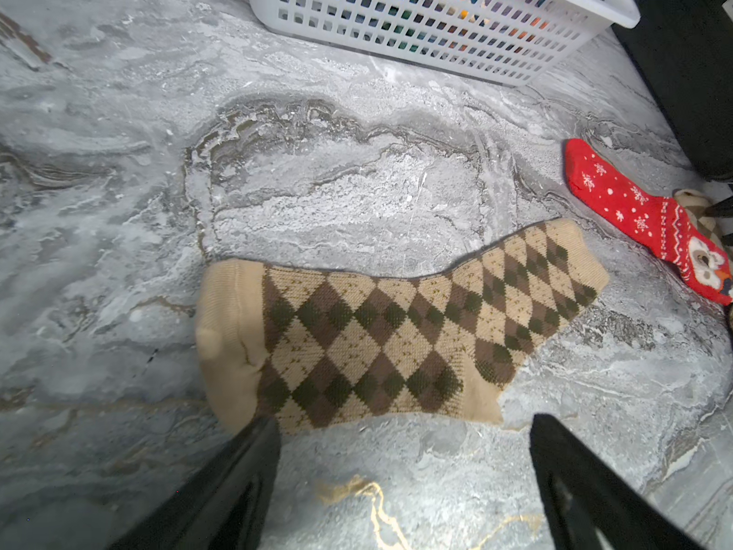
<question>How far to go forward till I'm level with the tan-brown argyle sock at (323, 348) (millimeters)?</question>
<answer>66</answer>
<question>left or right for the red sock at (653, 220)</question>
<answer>right</answer>
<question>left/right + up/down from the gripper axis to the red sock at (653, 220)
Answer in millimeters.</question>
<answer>272 right, 27 down</answer>
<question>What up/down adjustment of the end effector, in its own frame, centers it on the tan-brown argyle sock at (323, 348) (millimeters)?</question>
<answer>26 down</answer>
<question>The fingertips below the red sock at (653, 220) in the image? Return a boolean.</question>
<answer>True</answer>
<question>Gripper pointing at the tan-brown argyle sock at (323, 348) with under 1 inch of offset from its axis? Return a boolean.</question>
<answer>False</answer>
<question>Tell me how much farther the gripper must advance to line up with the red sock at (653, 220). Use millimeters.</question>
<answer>259</answer>
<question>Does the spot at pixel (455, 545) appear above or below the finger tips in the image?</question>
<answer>Below</answer>
